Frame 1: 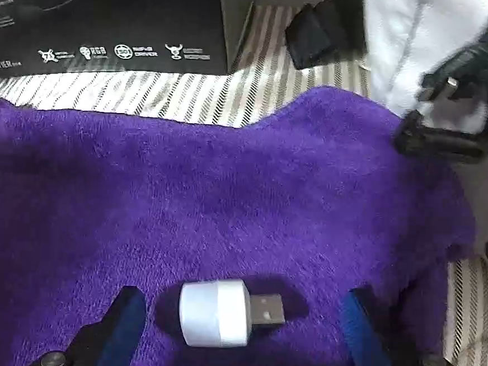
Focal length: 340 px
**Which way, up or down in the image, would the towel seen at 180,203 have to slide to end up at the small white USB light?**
down

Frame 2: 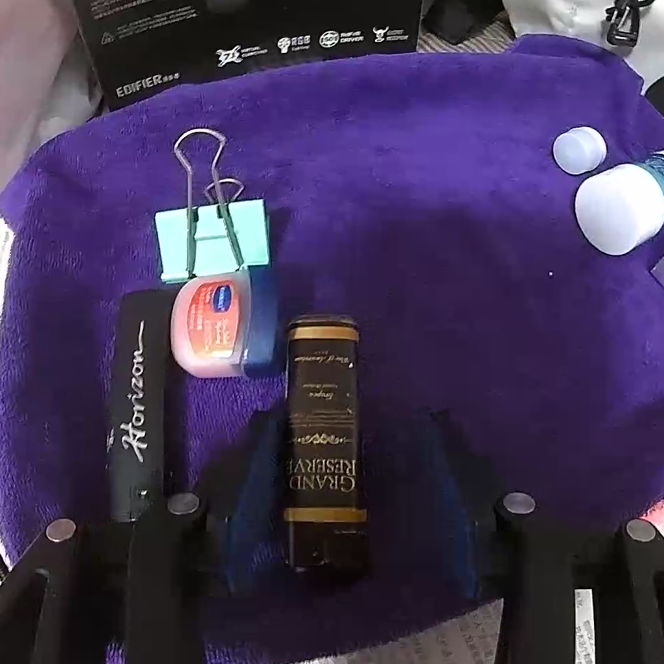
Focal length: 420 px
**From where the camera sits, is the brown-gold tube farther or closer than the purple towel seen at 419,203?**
closer

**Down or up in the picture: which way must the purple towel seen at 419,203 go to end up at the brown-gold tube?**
down

